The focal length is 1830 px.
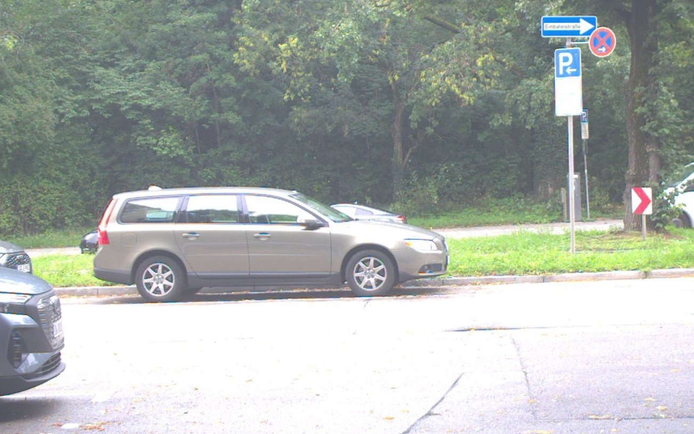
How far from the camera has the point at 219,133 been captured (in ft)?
215

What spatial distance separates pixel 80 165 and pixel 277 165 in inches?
273

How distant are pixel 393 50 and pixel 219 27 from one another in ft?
30.3

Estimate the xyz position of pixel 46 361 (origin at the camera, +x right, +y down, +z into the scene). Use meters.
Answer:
(-2.13, 1.02, 12.98)

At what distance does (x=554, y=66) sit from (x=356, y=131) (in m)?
7.76

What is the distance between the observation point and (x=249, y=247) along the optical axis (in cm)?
2424

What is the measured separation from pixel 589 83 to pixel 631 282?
35.2m

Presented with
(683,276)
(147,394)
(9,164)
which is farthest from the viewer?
(9,164)

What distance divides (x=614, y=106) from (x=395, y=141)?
18.1m

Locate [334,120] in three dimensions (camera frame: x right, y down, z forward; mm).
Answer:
(-417, -3350, 63916)

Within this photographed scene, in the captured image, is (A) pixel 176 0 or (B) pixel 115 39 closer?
(B) pixel 115 39

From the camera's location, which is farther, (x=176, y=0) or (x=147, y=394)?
(x=176, y=0)

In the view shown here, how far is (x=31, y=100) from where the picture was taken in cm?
5924

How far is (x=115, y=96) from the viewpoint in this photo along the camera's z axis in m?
61.1

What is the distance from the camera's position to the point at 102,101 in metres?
62.6

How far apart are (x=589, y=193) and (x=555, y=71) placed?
5237mm

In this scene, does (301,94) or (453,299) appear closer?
(453,299)

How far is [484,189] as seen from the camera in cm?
6407

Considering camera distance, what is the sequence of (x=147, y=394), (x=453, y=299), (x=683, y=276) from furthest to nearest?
(x=683, y=276) > (x=453, y=299) > (x=147, y=394)

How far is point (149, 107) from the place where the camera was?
61.4 metres

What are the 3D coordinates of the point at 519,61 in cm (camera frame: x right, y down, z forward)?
(589, -529, 6281)

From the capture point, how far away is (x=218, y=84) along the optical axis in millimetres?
62394

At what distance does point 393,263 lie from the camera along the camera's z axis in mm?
24025
